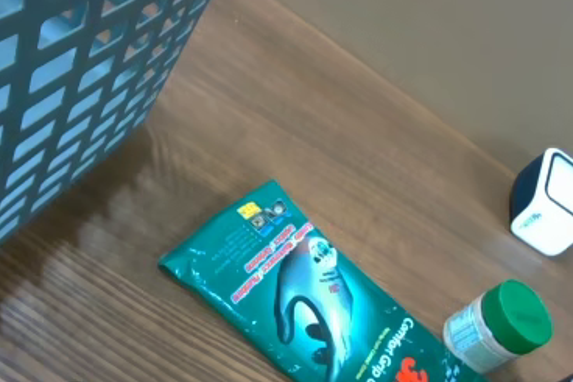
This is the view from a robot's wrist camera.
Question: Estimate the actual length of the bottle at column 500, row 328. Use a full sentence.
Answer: Measured along its longest side, the bottle at column 500, row 328 is about 0.095 meters.

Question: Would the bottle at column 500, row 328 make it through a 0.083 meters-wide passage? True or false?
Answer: True.

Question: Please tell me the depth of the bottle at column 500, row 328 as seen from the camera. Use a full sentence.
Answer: The estimated depth of the bottle at column 500, row 328 from the camera is 0.444 meters.

